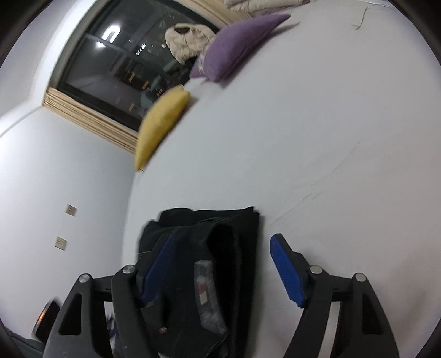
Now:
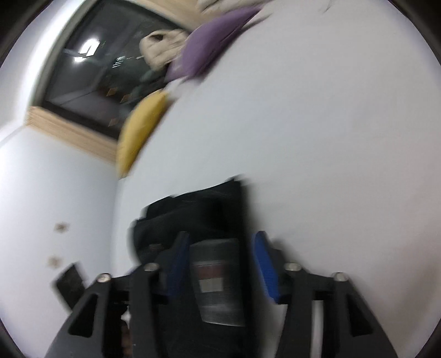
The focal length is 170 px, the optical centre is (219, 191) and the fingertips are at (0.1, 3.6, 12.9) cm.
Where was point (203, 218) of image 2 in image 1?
[217, 238]
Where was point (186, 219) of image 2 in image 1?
[198, 236]
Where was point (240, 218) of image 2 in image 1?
[254, 247]
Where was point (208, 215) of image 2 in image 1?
[221, 235]
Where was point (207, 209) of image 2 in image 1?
[221, 231]
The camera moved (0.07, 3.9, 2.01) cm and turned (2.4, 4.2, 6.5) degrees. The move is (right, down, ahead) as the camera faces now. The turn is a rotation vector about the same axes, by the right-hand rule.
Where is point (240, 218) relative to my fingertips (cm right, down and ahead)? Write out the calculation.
Same point in image 1: (254, 247)
Lens distortion: too large to triangulate
Estimated depth ~ 14.7 cm
Right of the camera = (x - centre x) * depth / focal length = (240 - 219) * 14.7 / 170 = 1.8 cm
Down from the camera = (y - centre y) * depth / focal length = (218 - 191) * 14.7 / 170 = 2.3 cm
Offset = (right, down, depth) - fingertips = (1.8, 2.3, 14.7) - (0.1, 3.6, 12.9) = (1.7, -1.3, 1.8) cm
If I closed now, would that point be between the fingertips? no
